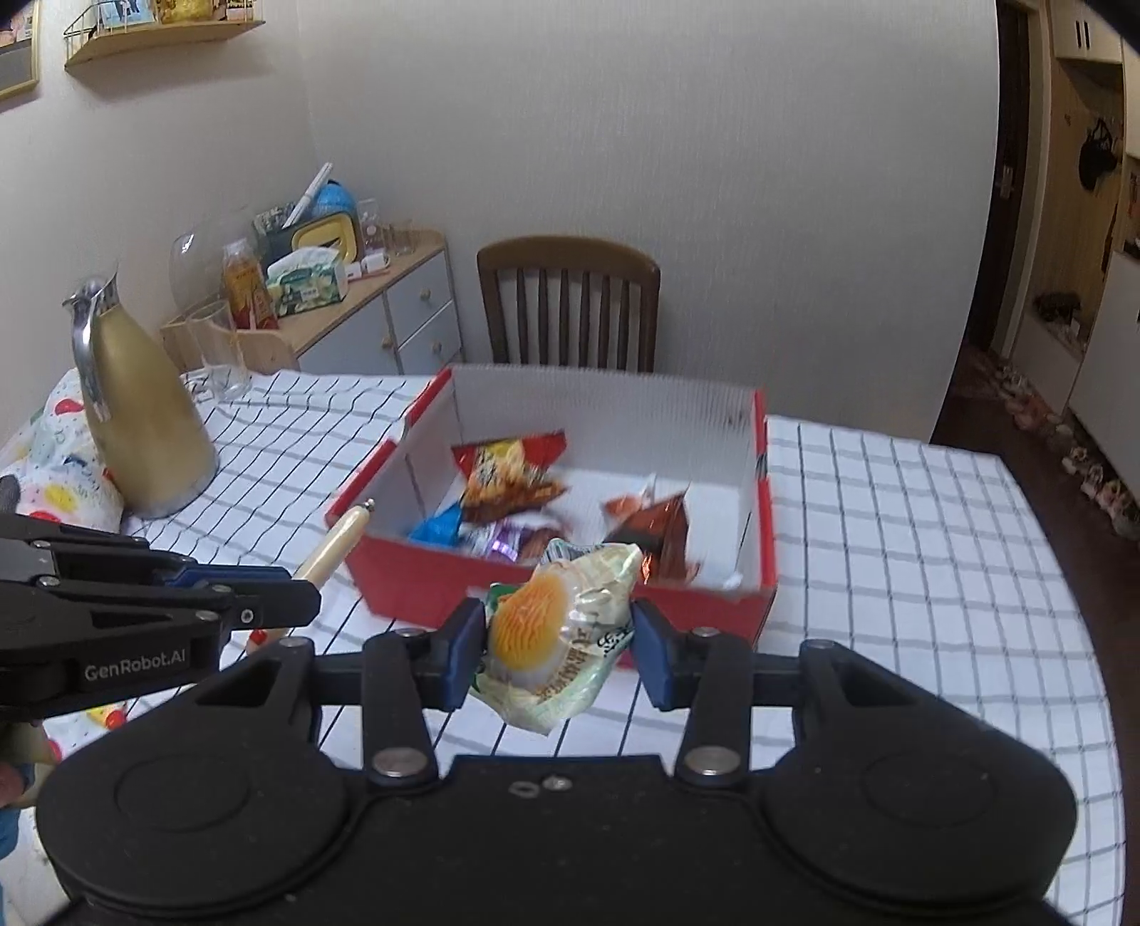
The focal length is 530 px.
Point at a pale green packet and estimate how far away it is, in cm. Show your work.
Position in the image: (556, 641)
Endpoints: (488, 623), (627, 646)
Span in pixels = √((627 − 488)² + (646 − 623)²) = 141 px
Physical span ≈ 3.4 cm
Depth = focal length × physical span ÷ span in pixels = 530 × 3.4 ÷ 141 = 12.8 cm
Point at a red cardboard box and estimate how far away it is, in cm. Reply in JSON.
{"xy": [702, 435], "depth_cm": 44.4}
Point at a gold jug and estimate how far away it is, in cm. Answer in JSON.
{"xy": [144, 422], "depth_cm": 43.9}
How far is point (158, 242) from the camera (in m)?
0.696
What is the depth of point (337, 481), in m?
0.518
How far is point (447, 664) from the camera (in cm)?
9.5
